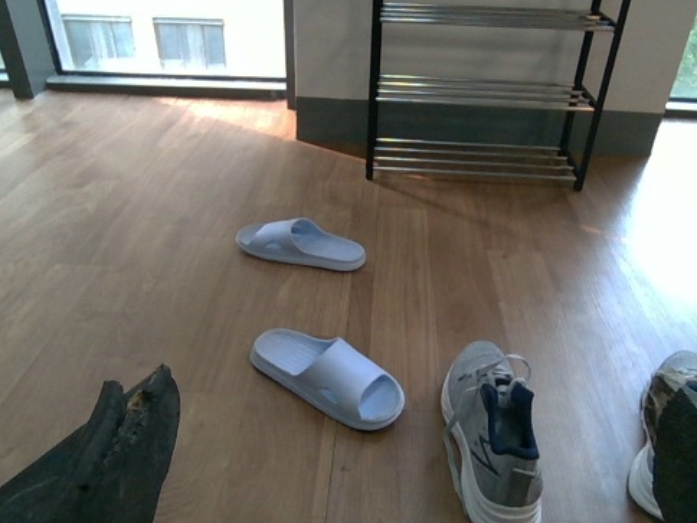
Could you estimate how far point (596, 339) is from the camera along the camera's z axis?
0.862 m

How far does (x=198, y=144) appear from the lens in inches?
60.38

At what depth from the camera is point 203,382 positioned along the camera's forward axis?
786 mm

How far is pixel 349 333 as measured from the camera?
0.872 meters

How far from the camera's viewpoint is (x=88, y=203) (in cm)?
124.8

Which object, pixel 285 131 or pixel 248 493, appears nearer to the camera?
pixel 248 493

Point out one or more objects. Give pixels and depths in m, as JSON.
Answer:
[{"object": "wooden floor", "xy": [113, 275], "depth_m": 1.004}]

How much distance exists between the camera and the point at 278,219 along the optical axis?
1179mm

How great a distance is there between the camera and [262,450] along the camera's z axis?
0.698m

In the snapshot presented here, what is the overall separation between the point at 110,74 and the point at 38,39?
229 millimetres

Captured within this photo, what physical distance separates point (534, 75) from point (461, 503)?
3.625 ft

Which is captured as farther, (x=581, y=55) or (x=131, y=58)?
(x=131, y=58)

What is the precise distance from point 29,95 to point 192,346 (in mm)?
1440

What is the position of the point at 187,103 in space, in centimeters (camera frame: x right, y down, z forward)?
(-51.4, -50.8, 185.0)

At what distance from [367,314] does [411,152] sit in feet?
2.272

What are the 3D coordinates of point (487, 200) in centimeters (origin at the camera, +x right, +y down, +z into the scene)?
(30.2, -13.1, 124.7)

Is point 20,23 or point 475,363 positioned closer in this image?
point 475,363

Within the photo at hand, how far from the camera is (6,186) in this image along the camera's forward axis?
4.354 feet
